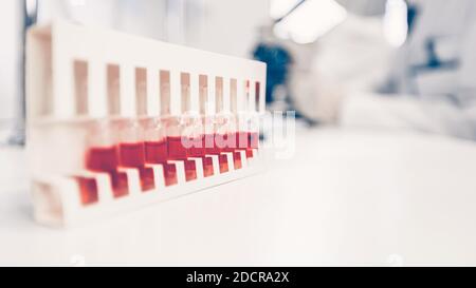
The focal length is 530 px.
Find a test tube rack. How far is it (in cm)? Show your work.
Location: (115, 114)
Edge pixels: (26, 129), (263, 112)
Span in the image = sqrt((263 - 26)**2 + (129 - 112)**2) = 238 px
Actual span ~ 14.5 cm
Depth = focal length * actual span / span in the image = 530 * 14.5 / 238 = 32.3 cm
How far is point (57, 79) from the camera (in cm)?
28.9
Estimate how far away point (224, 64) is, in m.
0.390
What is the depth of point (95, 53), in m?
0.307
